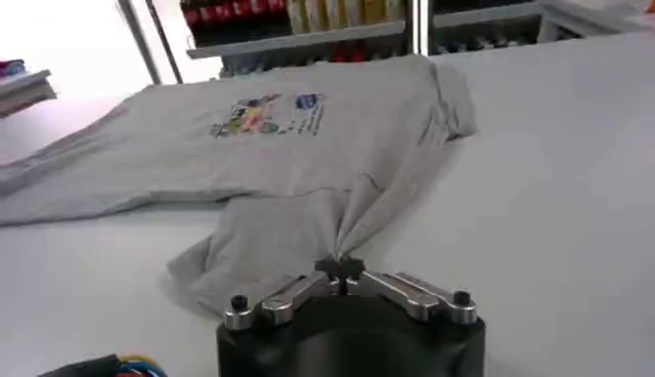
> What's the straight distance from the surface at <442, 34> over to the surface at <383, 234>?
119.0 centimeters.
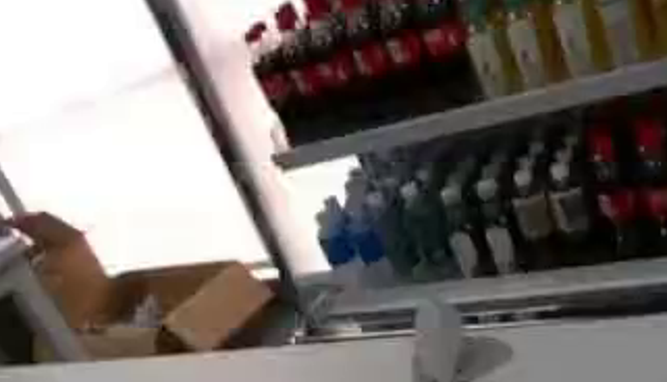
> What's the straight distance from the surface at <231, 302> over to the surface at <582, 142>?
138.2 centimeters.
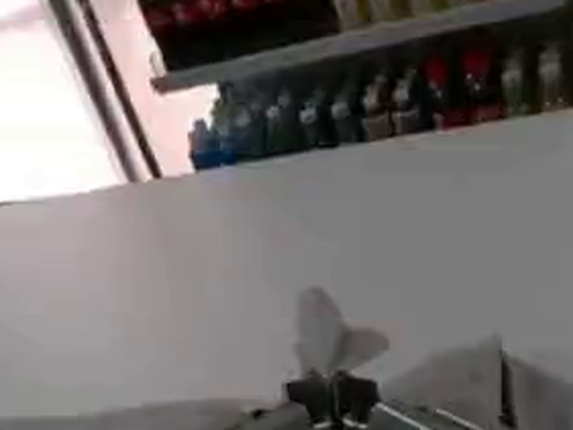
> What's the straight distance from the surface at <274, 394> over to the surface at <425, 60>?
118.9 centimeters.
